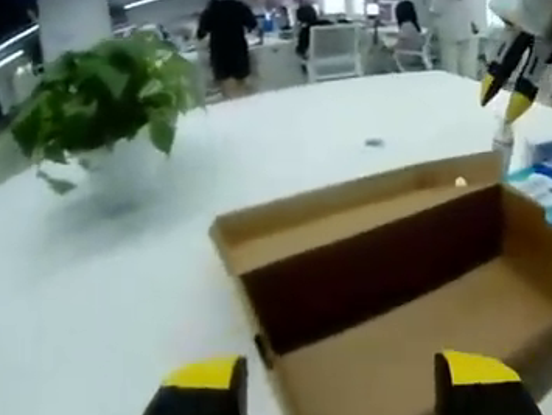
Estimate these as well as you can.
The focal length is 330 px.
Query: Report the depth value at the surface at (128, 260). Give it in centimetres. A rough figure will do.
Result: Relative to the camera, the surface at (128, 260) sits at a depth of 43 centimeters.
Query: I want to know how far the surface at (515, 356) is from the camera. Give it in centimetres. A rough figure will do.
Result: From where the picture was taken, the surface at (515, 356) is about 16 centimeters away.
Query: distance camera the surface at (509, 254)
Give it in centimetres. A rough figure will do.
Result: The z-distance from the camera to the surface at (509, 254) is 30 centimeters.
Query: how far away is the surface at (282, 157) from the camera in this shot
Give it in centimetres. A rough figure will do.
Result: Measured from the camera, the surface at (282, 157) is 62 centimeters away.
